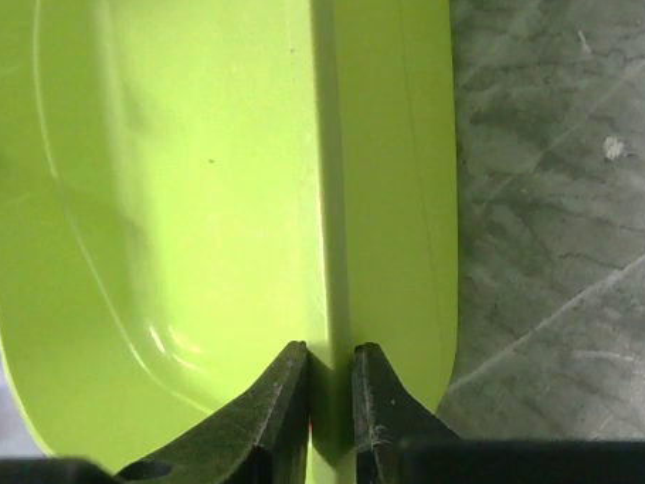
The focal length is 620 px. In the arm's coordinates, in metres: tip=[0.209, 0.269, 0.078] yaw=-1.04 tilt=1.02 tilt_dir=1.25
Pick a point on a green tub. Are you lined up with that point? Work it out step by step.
Green tub: pixel (203, 83)
Where the gripper would land if lowered straight down: (422, 333)
Error right in the image ≈ -0.156 m
Error up in the image ≈ 0.084 m
Image right, in the arm's axes = (cos(yaw), sin(yaw)) = (cos(-1.04), sin(-1.04)) = (0.506, -0.862)
Image up, in the arm's axes = (-sin(yaw), cos(yaw)) = (0.862, 0.506)
Move = error right × image right + error up × image up = -0.156 × (0.506, -0.862) + 0.084 × (0.862, 0.506) = (-0.007, 0.177) m
Goal = tip + move = (0.209, 0.269) + (-0.007, 0.177) = (0.202, 0.446) m
Length of the move = √((-0.007)² + 0.177²) = 0.177 m
Lined up (within 0.02 m)? 0.177 ≥ 0.02, so no
